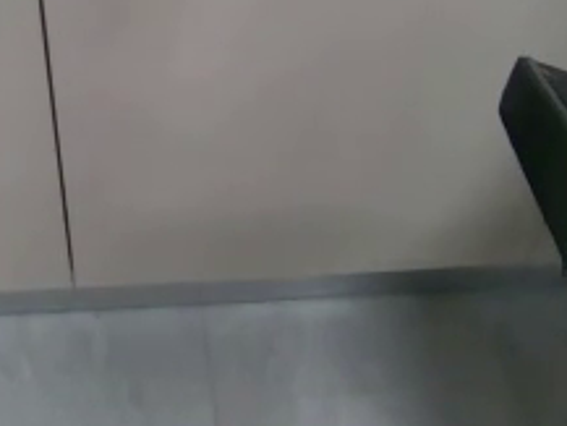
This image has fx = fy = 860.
The image puts the spot at [61, 27] at a depth of 509 mm.
The image puts the spot at [24, 139] at a depth of 578 mm.
The image puts the spot at [30, 160] at a depth of 596 mm.
The image puts the spot at [84, 388] at a depth of 806 mm.
The image puts the spot at [508, 226] at a depth of 767 mm.
